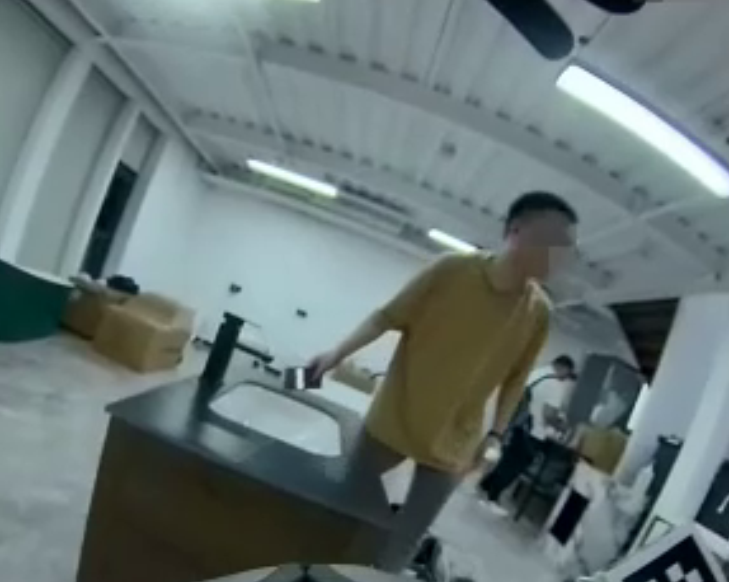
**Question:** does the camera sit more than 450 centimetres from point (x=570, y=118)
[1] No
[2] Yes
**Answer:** 1

